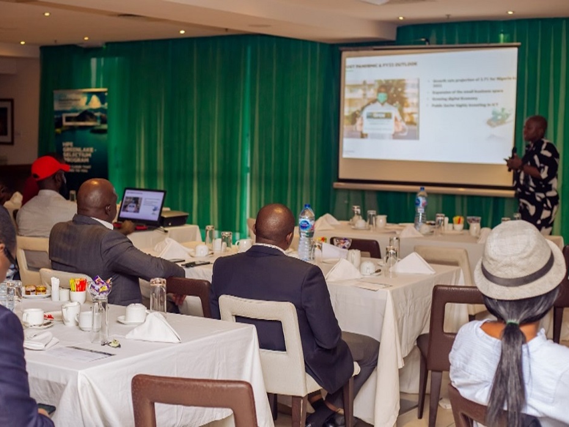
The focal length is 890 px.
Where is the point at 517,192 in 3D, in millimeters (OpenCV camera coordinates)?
(2222, -201, 8533)

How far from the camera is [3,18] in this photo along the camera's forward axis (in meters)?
10.4

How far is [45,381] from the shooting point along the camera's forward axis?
10.2 ft

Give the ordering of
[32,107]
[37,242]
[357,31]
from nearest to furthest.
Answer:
[37,242] → [357,31] → [32,107]

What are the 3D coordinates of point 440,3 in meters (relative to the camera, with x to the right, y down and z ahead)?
(1.50, -2.02, 8.60)

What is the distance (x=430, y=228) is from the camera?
290 inches

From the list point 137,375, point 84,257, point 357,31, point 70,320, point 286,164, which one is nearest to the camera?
point 137,375

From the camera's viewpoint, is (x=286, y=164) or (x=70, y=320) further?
(x=286, y=164)

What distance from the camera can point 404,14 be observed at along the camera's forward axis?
9.46 m

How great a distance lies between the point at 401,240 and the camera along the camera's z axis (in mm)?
7088

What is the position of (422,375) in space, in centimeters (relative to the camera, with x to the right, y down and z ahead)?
(81, 95, 522)

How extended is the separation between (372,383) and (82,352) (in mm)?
2081

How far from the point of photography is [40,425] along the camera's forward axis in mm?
2362

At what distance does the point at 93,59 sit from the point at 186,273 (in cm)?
874

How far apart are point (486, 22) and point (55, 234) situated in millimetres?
6428

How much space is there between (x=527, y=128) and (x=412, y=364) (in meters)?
3.35

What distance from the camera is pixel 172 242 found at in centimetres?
600

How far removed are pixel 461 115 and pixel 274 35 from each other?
7.88 ft

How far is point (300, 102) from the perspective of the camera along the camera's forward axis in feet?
37.1

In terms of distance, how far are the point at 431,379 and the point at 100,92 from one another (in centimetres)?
956

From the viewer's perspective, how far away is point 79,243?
4.81 metres

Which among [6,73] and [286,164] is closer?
[286,164]

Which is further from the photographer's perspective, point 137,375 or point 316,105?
point 316,105
